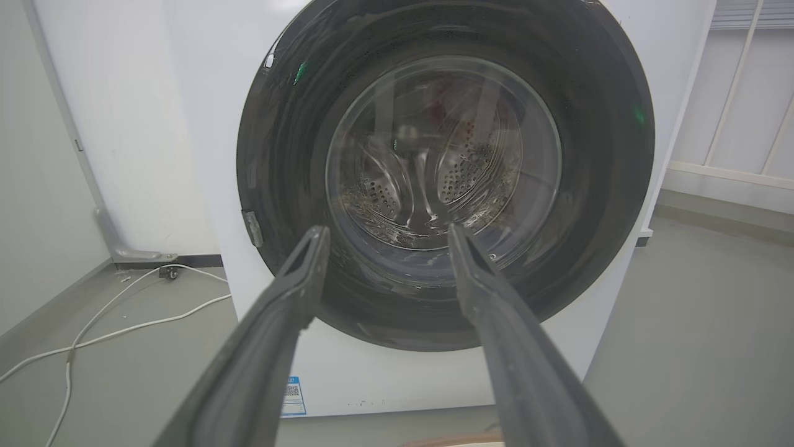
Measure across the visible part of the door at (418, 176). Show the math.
Real size: about 49.3 cm
Opposite edges: (237, 176), (649, 176)
Size in pixels = 649 - 237 = 412 px
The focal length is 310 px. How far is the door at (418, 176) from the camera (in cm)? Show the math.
Depth = focal length * real size / size in pixels = 310 * 49.3 / 412 = 37.1 cm
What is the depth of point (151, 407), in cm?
63.0
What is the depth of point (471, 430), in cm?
57.4
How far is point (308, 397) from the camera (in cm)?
55.7
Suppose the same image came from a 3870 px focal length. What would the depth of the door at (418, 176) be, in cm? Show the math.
Depth = focal length * real size / size in pixels = 3870 * 49.3 / 412 = 463.1 cm
